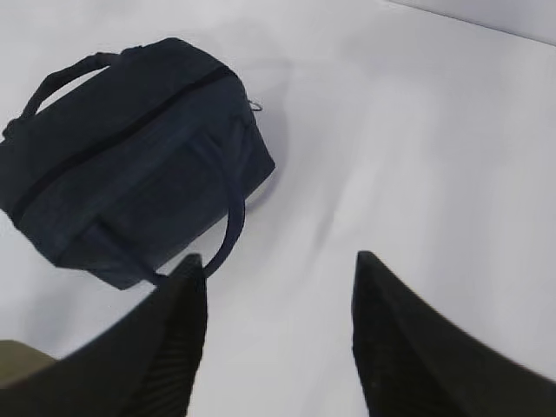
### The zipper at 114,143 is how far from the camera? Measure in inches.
13.8 in

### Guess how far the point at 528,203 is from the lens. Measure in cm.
48.4 cm

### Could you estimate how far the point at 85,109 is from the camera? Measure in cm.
36.8 cm

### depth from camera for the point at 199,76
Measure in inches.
14.6 in

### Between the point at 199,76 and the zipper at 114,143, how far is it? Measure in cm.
9.2 cm

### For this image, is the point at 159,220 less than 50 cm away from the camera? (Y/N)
Y

